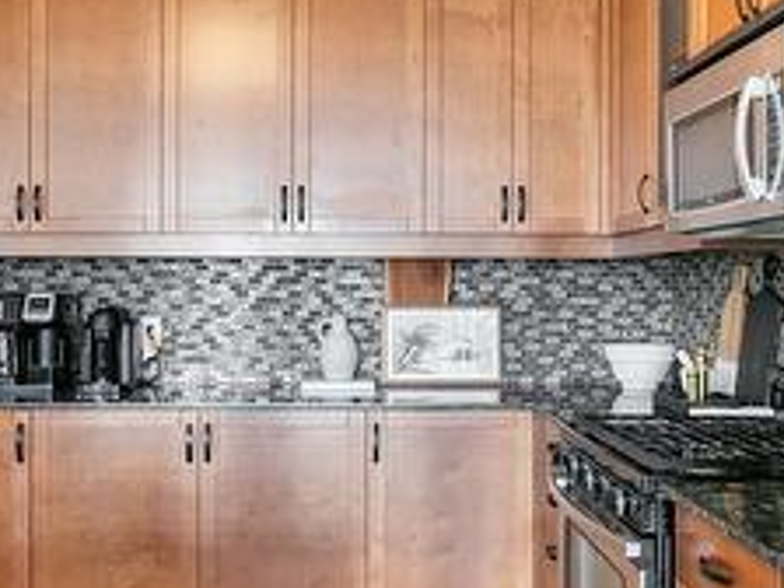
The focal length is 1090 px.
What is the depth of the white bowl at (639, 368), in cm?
354.9
